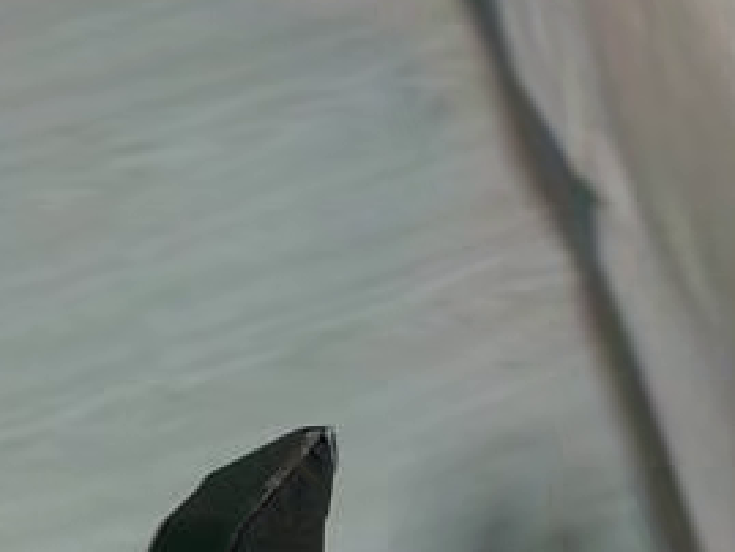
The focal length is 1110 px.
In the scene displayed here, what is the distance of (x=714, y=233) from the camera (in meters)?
0.444

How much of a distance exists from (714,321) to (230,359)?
0.433 meters

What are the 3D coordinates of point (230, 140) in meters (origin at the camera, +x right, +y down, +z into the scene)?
(-0.100, -0.102, 0.878)

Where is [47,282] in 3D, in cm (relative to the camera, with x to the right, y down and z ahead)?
(-22.9, 0.6, 86.3)

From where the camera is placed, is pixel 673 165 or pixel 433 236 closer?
pixel 673 165

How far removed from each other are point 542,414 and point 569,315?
0.260 feet

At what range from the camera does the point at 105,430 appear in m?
0.816

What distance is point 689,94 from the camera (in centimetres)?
43.4

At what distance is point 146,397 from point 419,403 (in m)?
0.194

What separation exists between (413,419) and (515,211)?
0.582ft

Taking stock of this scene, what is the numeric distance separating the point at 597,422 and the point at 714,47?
413mm

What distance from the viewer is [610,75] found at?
1.738ft

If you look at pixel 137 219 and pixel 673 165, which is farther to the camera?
pixel 137 219

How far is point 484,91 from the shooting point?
87.1 centimetres

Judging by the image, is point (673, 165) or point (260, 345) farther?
point (260, 345)

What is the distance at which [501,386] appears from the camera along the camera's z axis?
787 millimetres

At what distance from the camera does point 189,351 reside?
0.830 metres

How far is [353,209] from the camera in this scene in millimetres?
852

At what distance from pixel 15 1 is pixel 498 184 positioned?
40.4 centimetres

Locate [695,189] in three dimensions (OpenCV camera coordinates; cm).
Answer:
(13.8, -3.7, 45.4)

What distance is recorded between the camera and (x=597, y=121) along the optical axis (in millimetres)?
569
